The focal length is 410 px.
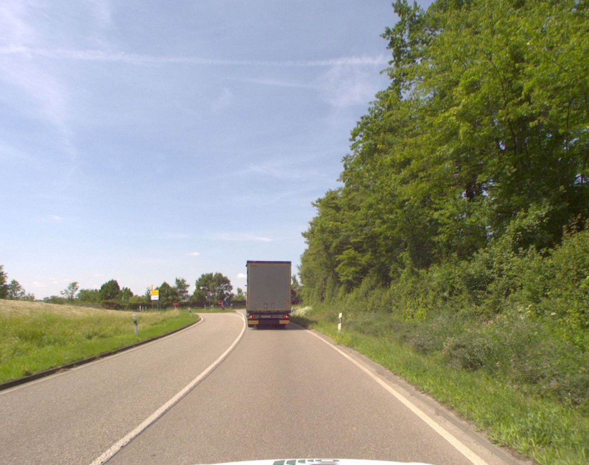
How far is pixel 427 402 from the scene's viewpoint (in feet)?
18.6

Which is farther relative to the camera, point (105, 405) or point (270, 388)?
point (270, 388)

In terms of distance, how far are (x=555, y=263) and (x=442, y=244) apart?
11.0m

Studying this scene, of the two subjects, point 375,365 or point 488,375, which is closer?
point 488,375

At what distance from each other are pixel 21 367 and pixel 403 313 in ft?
43.6

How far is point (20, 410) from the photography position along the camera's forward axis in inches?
231

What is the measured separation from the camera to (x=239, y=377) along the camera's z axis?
322 inches

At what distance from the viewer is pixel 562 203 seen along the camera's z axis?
12.3 meters

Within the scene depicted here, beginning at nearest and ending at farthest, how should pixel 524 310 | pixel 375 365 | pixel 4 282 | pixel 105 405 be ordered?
pixel 105 405 → pixel 524 310 → pixel 375 365 → pixel 4 282

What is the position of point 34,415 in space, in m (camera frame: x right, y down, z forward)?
(-3.75, 2.59, 5.64)

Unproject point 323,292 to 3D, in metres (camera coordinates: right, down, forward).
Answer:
(3.07, 6.25, 42.39)

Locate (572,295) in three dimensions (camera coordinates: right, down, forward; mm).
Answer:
(5507, 1236, 7971)

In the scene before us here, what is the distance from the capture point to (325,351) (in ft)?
41.8

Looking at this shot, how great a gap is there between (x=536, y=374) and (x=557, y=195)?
23.5 feet

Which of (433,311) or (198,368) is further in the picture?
(433,311)

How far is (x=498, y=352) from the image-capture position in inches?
287

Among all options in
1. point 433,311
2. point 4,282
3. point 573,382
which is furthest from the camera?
point 4,282

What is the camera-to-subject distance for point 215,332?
21.6m

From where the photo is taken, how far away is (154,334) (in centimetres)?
1861

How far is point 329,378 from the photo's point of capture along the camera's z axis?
26.1 ft

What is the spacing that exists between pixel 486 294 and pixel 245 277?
14.5m

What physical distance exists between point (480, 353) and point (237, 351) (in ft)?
25.9

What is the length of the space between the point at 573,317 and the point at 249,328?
20348 millimetres
